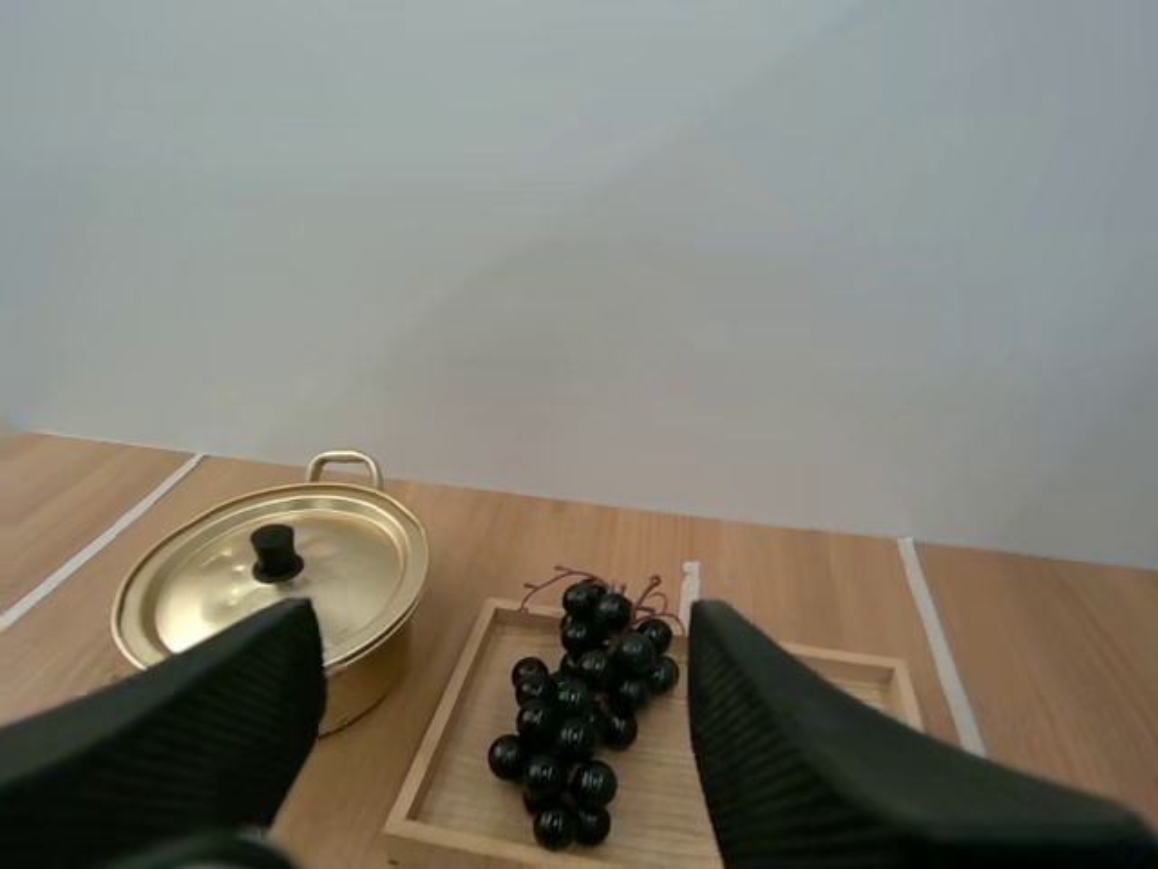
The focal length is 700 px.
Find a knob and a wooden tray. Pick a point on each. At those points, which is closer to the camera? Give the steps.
Knob: pixel (279, 562), depth ≈ 38.5 cm
Wooden tray: pixel (456, 815), depth ≈ 34.4 cm
Depths: 34.4 < 38.5
Answer: wooden tray
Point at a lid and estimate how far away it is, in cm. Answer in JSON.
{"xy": [335, 544], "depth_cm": 42.2}
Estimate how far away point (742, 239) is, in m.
0.450
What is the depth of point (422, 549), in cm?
42.0
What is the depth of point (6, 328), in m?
0.603
